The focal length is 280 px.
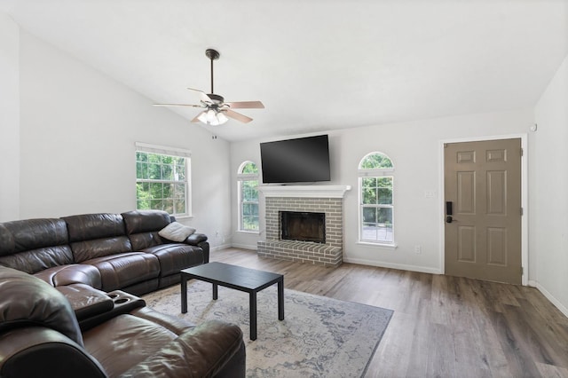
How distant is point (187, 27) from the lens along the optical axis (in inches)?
121

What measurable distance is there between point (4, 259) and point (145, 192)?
224 cm

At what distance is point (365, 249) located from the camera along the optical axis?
16.1ft

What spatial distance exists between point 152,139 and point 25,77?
1783mm

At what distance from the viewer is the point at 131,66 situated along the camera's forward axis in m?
4.07

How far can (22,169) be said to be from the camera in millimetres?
3543

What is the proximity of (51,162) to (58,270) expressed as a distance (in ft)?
5.46

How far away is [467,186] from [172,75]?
4606mm

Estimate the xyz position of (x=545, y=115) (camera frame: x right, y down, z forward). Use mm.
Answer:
(3168, -888, 3402)

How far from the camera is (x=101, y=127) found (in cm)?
431

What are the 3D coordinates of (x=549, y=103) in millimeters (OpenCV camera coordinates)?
(3085, -994, 3258)

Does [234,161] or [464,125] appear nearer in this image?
[464,125]

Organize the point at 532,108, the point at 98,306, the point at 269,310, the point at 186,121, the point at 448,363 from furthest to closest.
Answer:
the point at 186,121 → the point at 532,108 → the point at 269,310 → the point at 448,363 → the point at 98,306

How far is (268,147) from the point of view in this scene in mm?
5684

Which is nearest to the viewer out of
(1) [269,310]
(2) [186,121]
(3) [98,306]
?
(3) [98,306]

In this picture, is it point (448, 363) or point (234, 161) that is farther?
point (234, 161)

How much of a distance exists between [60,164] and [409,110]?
505 cm

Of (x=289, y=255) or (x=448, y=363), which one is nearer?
(x=448, y=363)

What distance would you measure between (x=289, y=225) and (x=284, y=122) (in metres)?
2.10

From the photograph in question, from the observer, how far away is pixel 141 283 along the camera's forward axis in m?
3.46

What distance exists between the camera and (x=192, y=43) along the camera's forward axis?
10.8 feet

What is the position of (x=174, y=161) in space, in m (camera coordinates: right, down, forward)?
(-2.12, -0.54, 5.43)

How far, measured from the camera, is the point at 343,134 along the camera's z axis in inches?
200
